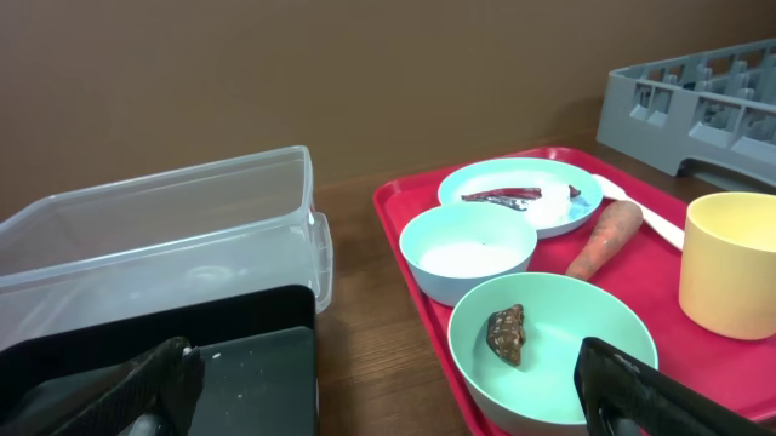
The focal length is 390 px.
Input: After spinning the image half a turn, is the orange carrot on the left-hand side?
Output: Yes.
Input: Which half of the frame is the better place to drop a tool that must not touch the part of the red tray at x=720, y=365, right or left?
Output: Left.
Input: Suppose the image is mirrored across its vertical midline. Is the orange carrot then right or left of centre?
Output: Left.
